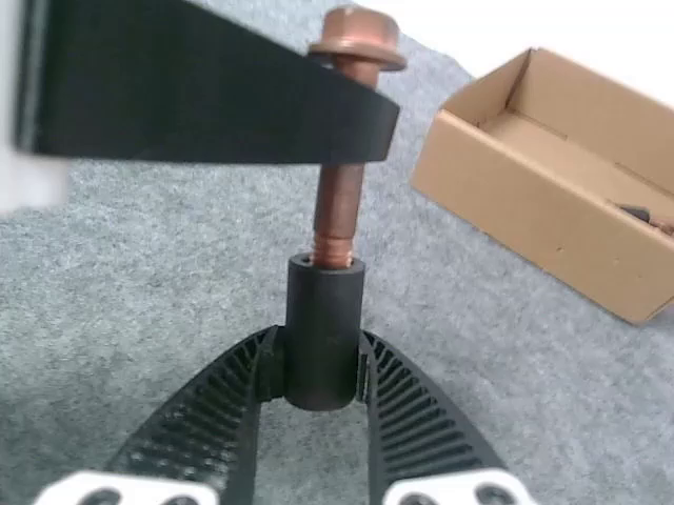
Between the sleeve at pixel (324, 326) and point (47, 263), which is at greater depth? point (47, 263)
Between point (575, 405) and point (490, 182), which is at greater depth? point (490, 182)
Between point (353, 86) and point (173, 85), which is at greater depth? point (353, 86)
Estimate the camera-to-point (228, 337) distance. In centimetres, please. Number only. 25.9
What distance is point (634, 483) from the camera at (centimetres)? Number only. 24.9
